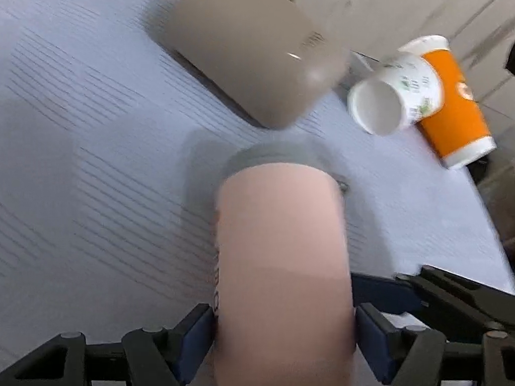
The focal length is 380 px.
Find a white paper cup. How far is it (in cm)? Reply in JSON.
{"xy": [398, 94], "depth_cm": 27.6}
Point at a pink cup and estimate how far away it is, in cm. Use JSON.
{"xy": [283, 276], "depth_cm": 13.3}
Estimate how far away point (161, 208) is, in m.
0.182
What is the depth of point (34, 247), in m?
0.138
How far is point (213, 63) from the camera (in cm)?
21.2
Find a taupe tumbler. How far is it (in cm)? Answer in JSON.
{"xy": [252, 59], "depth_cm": 20.0}
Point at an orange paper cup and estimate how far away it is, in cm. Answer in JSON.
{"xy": [454, 109], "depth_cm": 33.7}
